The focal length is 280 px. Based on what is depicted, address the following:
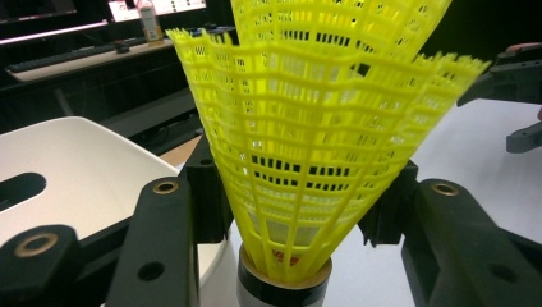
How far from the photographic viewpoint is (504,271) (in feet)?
0.18

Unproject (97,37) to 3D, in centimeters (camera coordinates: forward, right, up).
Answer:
(148.9, -93.8, 62.8)

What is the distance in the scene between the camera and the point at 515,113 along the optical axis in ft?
1.50

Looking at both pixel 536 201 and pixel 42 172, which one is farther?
pixel 536 201

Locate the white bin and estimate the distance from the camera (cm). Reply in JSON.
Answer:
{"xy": [70, 173], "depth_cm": 26.7}

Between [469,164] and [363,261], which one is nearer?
[363,261]

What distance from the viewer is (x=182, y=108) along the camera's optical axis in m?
1.91

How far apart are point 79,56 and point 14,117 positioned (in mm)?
394

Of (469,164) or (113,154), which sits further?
(469,164)

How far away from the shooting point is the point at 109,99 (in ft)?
5.38

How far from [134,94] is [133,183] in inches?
68.00

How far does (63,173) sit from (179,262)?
0.28 meters

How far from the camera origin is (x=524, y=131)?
0.813 feet

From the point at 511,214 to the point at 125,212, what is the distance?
1.270 feet

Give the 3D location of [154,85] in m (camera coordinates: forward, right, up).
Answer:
(1.780, -0.753, 0.442)

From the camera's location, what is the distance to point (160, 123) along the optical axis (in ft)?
5.99

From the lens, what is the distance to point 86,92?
1.53 meters

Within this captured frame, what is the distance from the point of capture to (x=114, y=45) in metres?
1.35
